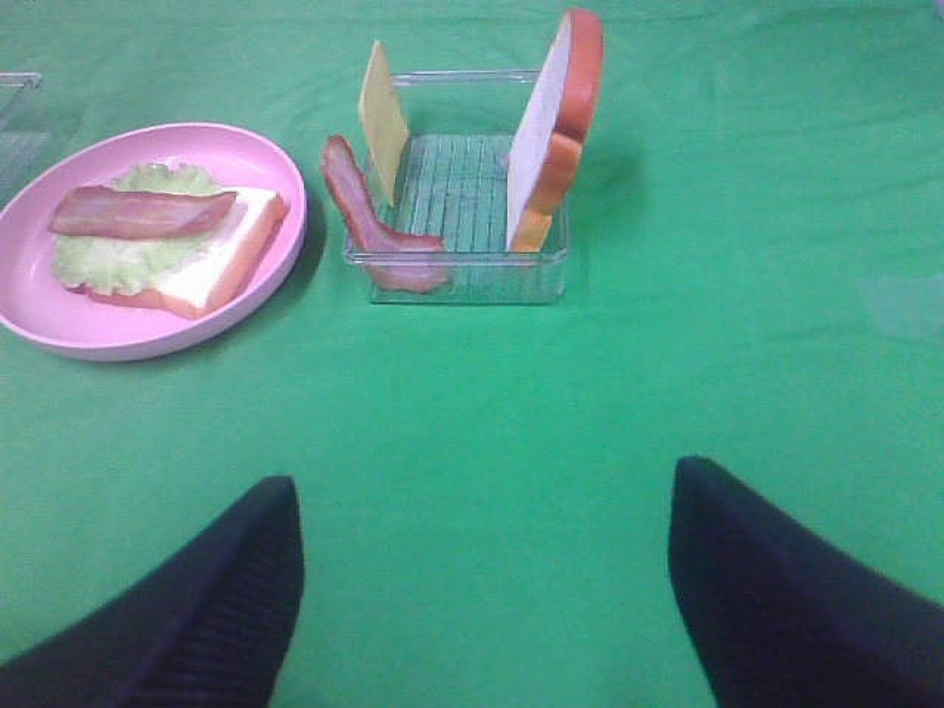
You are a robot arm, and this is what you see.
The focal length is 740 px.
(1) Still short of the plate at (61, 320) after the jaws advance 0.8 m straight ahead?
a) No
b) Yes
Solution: a
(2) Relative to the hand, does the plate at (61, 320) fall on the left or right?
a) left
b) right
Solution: a
